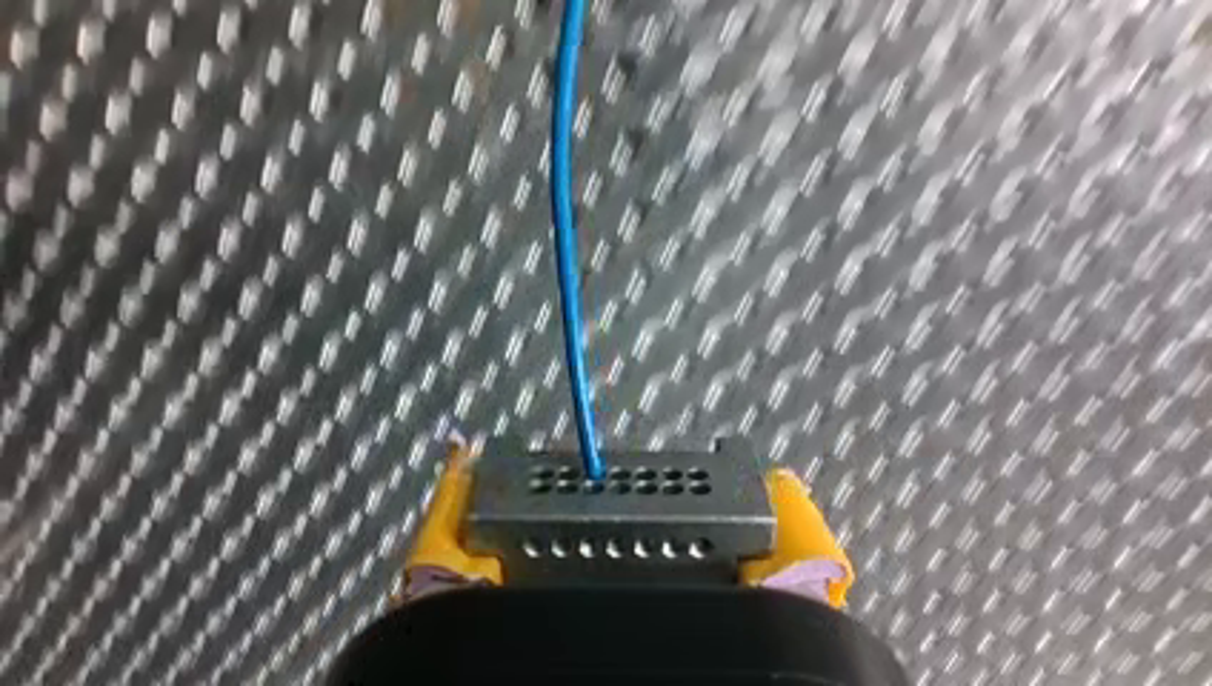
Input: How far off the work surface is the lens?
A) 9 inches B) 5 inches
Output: A
